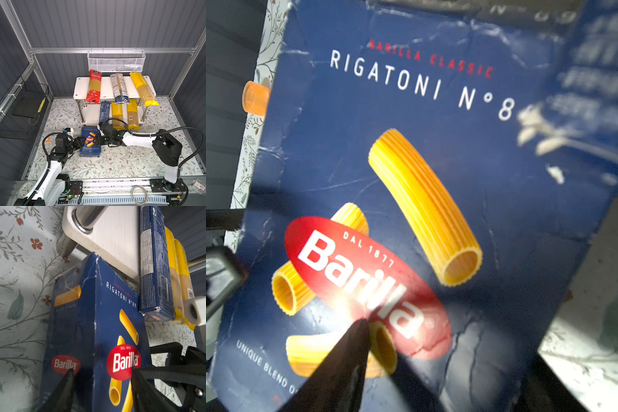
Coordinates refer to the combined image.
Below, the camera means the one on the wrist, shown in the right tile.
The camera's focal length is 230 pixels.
From the lens, the Barilla box near x=401, y=171 is about eight centimetres away.
For pixel x=572, y=381 versus pixel x=320, y=392, the deeper object is pixel x=572, y=381.
The actual distance between pixel x=414, y=329 and the Barilla box near x=401, y=171 is close to five centimetres.
The camera sees pixel x=614, y=319 at a depth of ten centimetres.
Subtracting the depth of pixel x=552, y=382 from that of pixel x=600, y=355 gives four centimetres.
